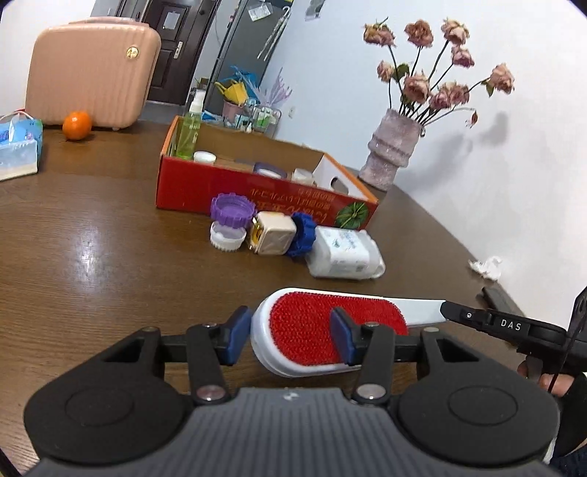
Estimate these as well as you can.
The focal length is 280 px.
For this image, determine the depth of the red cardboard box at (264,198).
The distance between the lens and the red cardboard box at (264,198) is 35.0 centimeters.
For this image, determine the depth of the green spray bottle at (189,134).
The distance between the lens and the green spray bottle at (189,134) is 43.6 centimeters.
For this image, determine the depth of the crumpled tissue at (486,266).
The distance between the lens and the crumpled tissue at (486,266) is 57.2 centimeters.
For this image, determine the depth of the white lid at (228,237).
The distance between the lens and the white lid at (228,237) is 30.2 centimeters.
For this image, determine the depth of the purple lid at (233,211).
The distance between the lens and the purple lid at (233,211) is 31.4 centimeters.
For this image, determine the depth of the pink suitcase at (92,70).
The distance between the lens and the pink suitcase at (92,70) is 35.0 centimeters.
